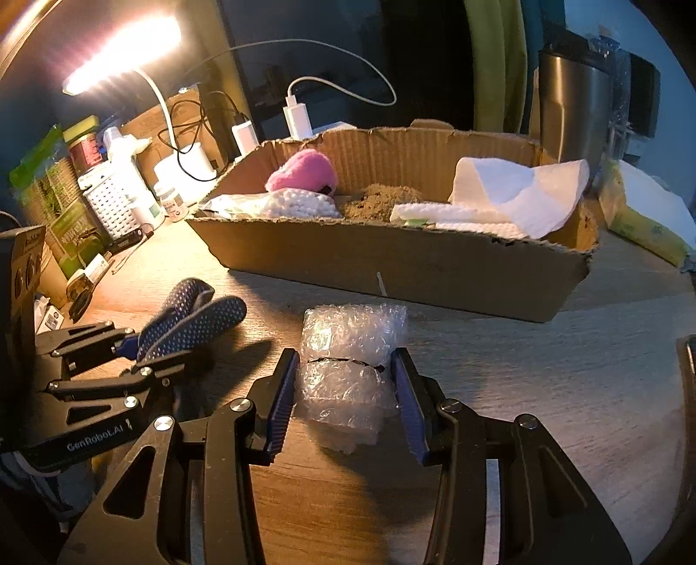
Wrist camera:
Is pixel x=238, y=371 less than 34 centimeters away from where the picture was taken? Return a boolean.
True
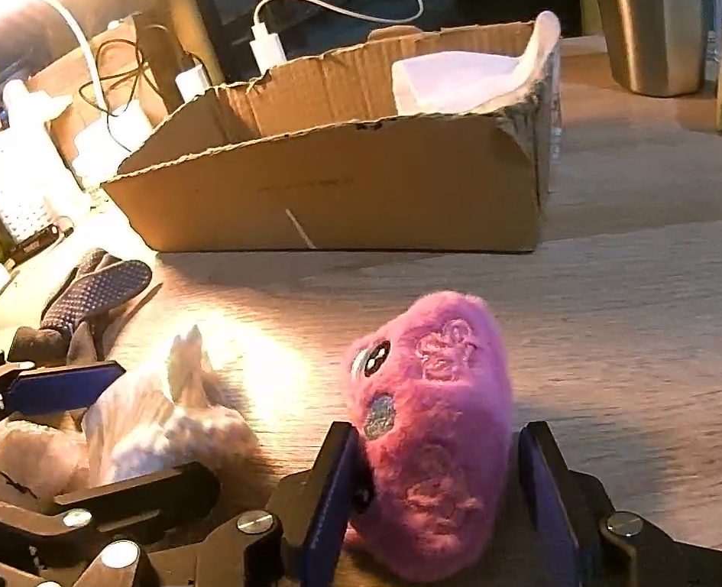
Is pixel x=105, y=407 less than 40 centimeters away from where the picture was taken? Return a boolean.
True
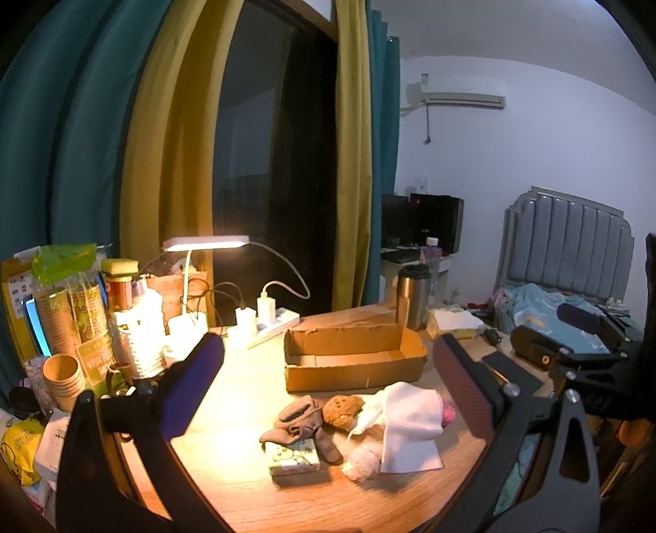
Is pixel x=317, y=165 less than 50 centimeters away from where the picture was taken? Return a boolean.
False
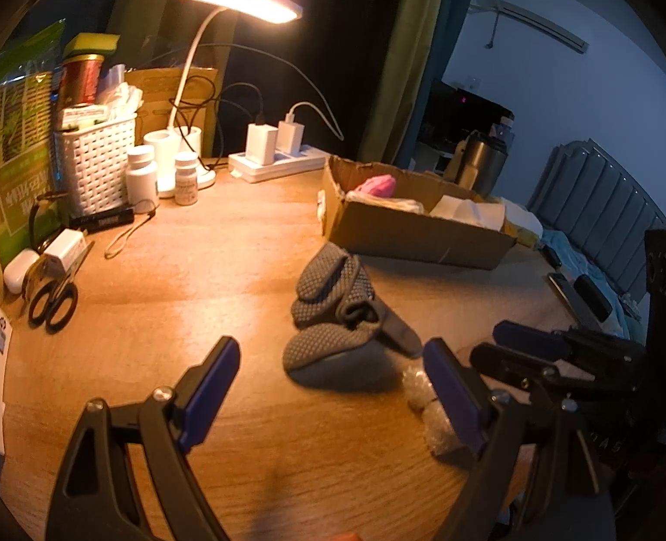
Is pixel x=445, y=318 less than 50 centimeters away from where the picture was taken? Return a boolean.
True
